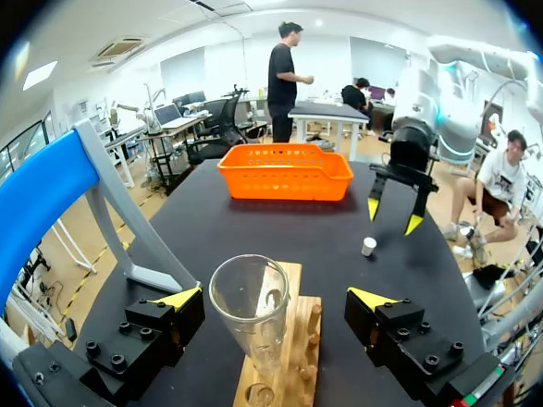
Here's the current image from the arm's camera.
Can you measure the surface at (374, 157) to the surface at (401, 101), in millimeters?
Roughly 2435 mm
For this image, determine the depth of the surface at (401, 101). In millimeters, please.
Roughly 280 mm
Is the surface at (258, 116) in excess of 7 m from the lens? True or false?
False
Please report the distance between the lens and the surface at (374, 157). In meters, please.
Roughly 2.382 m
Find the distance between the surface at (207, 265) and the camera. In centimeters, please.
Roughly 30.2 cm
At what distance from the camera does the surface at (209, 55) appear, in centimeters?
Roughly 401.7 cm
